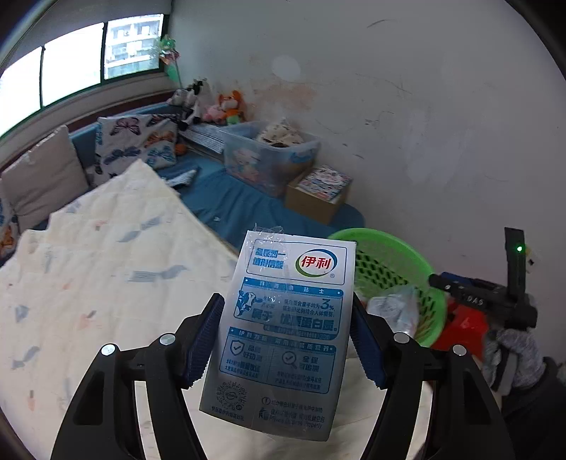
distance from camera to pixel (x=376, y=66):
0.607 m
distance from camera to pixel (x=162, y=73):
1.417 m
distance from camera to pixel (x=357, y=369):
0.196 m
